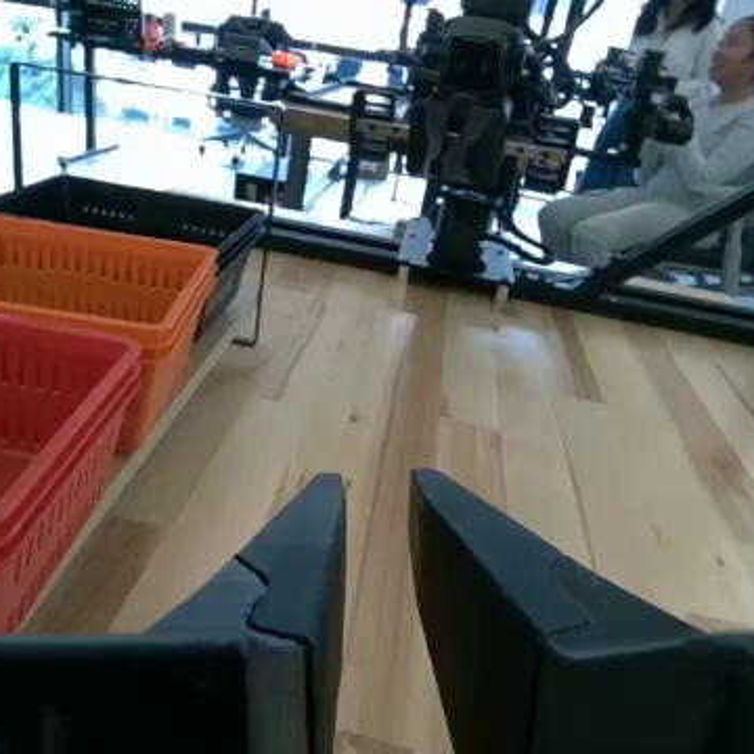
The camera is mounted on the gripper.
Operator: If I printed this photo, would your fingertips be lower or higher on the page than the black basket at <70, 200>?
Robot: In the photo, the fingertips appear lower than the black basket at <70, 200>.
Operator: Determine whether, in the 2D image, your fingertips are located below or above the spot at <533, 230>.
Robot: In the 2D image, the fingertips are below the spot at <533, 230>.
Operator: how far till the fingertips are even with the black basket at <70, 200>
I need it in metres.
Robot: Estimated 0.396 metres.
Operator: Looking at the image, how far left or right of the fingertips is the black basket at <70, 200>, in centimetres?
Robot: About 18.2 centimetres to the left, I think.
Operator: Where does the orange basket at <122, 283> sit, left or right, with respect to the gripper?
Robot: Confirmed: left.
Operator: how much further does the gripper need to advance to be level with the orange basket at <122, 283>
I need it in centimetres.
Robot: Estimated 26.9 centimetres.
